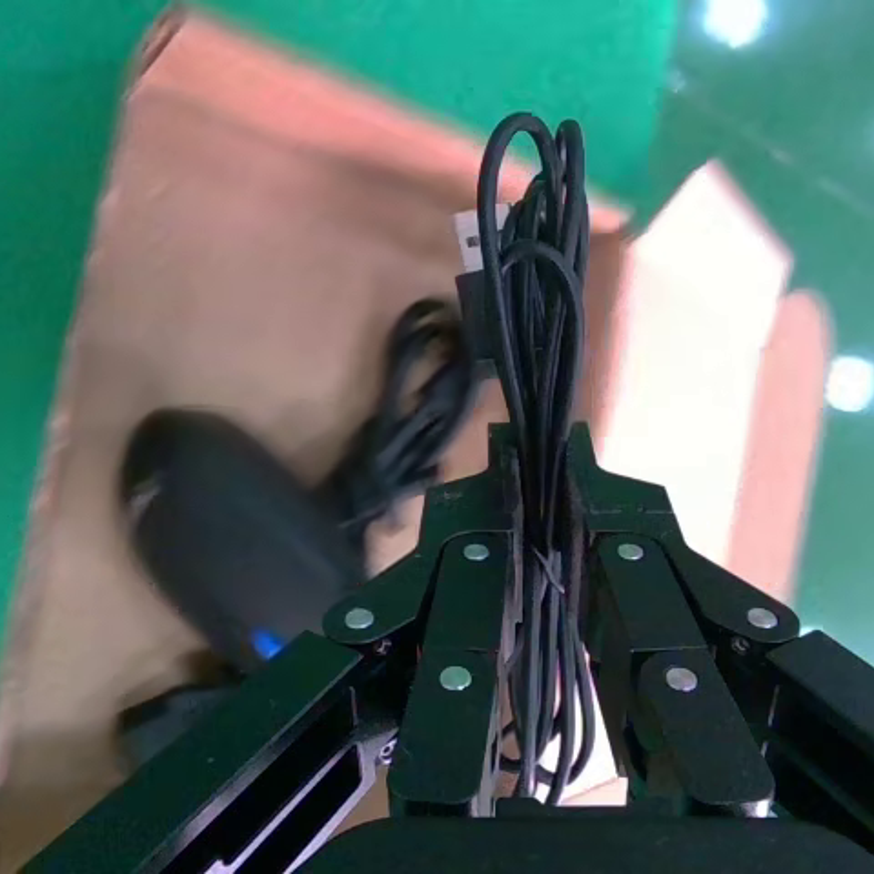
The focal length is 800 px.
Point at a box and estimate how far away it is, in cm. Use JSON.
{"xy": [286, 192], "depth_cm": 27.9}
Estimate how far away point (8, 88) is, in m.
0.23
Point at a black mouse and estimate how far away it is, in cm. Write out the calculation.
Pixel: (254, 563)
Edges: (163, 592), (286, 468)
Apparent span = √((286 - 163)² + (592 - 468)²) = 175 px
Real span ≈ 5.4 cm
Depth = focal length · real span / apparent span = 800 · 5.4 / 175 = 24.7 cm
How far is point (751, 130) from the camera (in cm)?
43.8
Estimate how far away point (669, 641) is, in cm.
9.5
